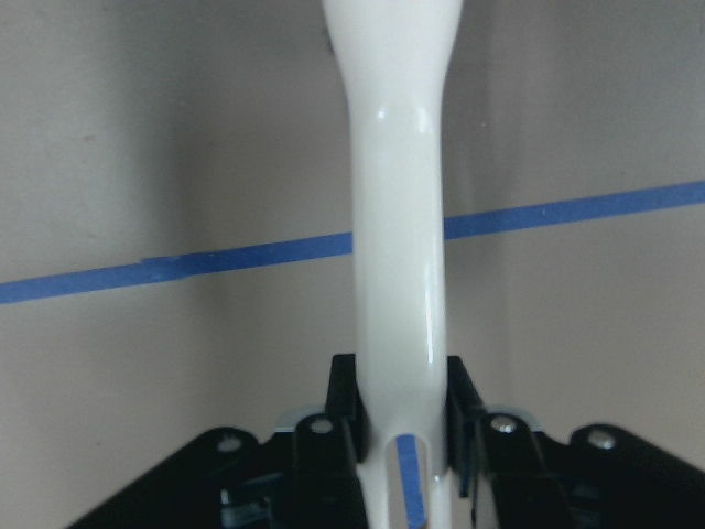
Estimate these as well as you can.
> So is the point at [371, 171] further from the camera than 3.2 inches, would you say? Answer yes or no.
yes
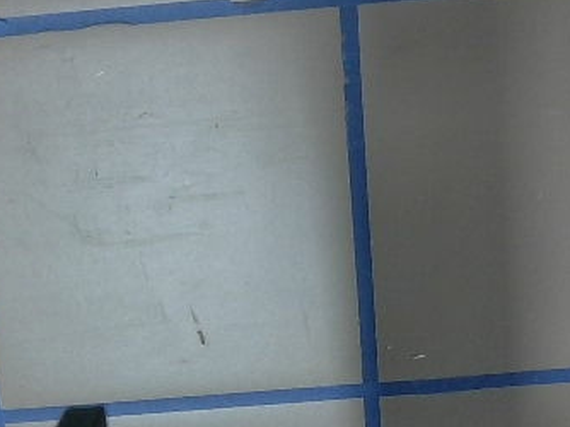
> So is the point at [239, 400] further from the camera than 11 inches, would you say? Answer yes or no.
yes
